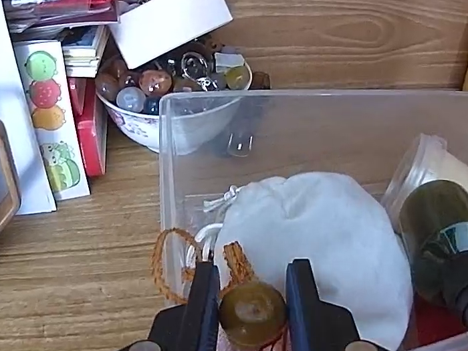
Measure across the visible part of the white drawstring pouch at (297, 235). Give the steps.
Real span ≈ 7.5 cm
Edge pixels: (227, 209), (410, 279)
Span in pixels = √((410 - 227)² + (279 - 209)²) = 196 px
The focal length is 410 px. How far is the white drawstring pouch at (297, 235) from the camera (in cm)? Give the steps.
Depth = focal length · real span / span in pixels = 410 · 7.5 / 196 = 15.7 cm
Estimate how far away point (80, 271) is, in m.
0.211
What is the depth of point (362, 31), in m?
0.355
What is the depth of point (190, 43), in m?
0.269
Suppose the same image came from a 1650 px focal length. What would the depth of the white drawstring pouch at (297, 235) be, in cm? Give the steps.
Depth = focal length · real span / span in pixels = 1650 · 7.5 / 196 = 63.1 cm
